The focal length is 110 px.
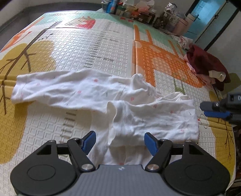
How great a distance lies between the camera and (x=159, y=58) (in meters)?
0.359

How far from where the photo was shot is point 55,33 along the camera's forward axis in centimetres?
29.4

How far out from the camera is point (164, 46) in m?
0.462

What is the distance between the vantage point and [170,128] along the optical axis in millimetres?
213

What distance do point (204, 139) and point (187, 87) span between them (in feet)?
0.591

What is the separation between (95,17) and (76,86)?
46.8 cm

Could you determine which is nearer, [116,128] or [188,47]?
[116,128]

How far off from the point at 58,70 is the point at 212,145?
1.616 ft

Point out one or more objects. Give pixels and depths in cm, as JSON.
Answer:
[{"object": "white baby garment", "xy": [93, 92], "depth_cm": 20.4}, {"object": "patterned play mat", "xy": [105, 49], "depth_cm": 29.6}]

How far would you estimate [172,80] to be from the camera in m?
0.322

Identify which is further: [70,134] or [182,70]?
[182,70]

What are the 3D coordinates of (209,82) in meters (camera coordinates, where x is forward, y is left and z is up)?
(0.411, -0.423, 0.113)

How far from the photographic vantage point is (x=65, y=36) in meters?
0.290

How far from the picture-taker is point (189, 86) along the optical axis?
1.134 feet

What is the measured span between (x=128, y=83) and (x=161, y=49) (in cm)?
32.6

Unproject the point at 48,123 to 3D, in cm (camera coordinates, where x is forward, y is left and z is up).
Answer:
(16.9, 12.8, -3.1)

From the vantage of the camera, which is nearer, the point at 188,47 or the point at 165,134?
the point at 165,134

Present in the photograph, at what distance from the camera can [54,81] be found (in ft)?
0.671
